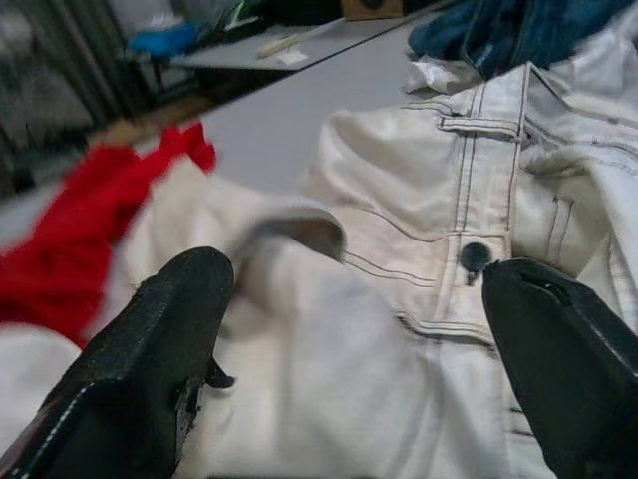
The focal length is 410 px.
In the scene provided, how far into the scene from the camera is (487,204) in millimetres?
240

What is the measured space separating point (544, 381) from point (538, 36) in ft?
1.491

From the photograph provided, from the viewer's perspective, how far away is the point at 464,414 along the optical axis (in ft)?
0.388

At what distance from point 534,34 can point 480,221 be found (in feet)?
0.978

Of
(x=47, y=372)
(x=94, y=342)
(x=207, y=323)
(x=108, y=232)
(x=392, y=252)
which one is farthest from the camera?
(x=108, y=232)

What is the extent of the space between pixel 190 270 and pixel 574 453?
0.254ft

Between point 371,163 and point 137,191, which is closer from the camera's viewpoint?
point 371,163

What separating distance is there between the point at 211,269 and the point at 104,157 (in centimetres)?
48.9

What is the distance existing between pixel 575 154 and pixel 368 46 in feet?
2.214

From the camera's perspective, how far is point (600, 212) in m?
0.179

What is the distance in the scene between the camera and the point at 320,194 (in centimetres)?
29.4

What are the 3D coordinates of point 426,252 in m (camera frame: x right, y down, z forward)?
(0.063, 0.008, 0.238)

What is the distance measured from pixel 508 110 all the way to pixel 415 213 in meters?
0.094

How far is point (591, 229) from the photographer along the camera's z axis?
184mm

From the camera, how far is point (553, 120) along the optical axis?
30.4 centimetres

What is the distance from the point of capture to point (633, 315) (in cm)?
14.1

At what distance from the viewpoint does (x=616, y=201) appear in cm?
16.9

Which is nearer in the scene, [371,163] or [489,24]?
[371,163]

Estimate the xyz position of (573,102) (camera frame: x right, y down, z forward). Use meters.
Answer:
(0.239, -0.129, 0.374)

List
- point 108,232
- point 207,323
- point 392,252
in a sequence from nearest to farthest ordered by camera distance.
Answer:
1. point 207,323
2. point 392,252
3. point 108,232

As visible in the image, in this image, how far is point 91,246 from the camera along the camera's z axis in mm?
362

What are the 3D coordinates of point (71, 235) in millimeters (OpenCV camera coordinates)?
(-222, -4, 360)
